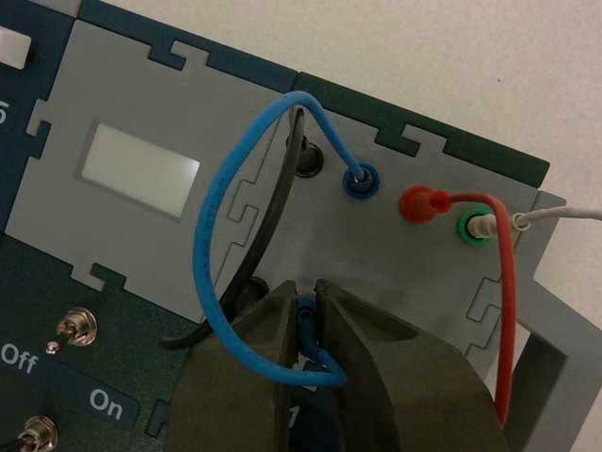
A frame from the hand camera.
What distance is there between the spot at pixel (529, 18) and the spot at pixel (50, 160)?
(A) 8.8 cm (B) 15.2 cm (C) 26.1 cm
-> (C)
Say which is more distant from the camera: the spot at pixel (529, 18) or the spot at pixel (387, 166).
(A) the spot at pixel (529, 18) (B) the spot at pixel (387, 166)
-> (A)
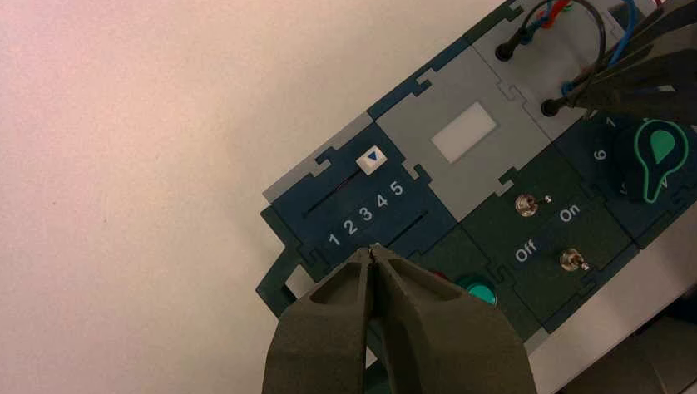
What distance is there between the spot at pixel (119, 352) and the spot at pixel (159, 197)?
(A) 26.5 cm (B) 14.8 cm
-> (B)
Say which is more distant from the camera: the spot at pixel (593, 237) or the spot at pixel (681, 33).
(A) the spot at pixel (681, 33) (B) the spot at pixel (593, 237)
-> (B)
